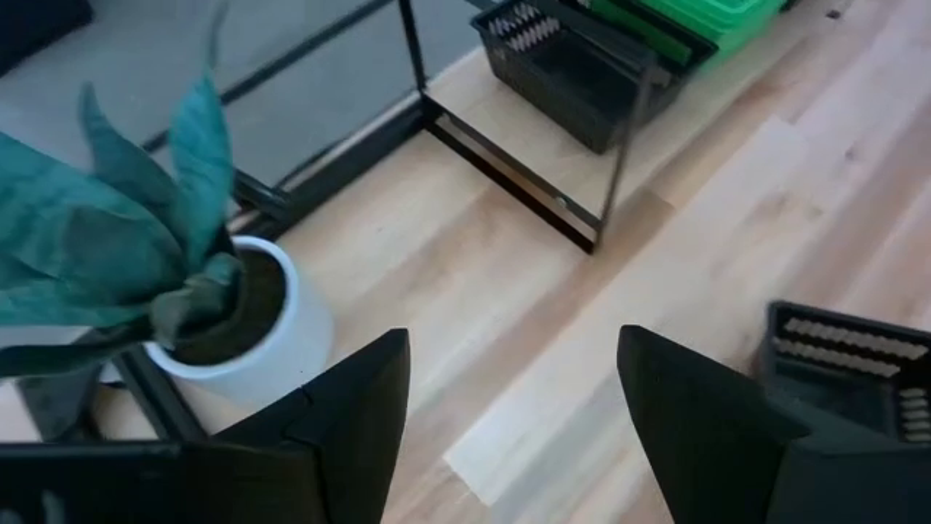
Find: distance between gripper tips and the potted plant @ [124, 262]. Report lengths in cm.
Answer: approx 19.3 centimetres
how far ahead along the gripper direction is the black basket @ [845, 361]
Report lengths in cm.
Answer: Looks like 17.4 centimetres.
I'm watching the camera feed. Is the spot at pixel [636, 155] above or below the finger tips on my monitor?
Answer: The spot at pixel [636, 155] appears above the finger tips in the shot.
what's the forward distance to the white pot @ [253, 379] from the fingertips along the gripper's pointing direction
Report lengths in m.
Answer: Close to 0.152 metres.
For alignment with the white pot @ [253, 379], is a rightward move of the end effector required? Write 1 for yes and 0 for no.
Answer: 0
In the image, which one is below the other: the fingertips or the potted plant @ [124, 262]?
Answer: In the image, the fingertips are below the potted plant @ [124, 262].
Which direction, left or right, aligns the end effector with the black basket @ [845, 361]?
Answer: For the black basket @ [845, 361], it's right.
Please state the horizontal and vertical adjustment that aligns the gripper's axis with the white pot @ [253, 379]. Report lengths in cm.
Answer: Move the gripper 14.4 centimetres to the left and 10.9 centimetres down.
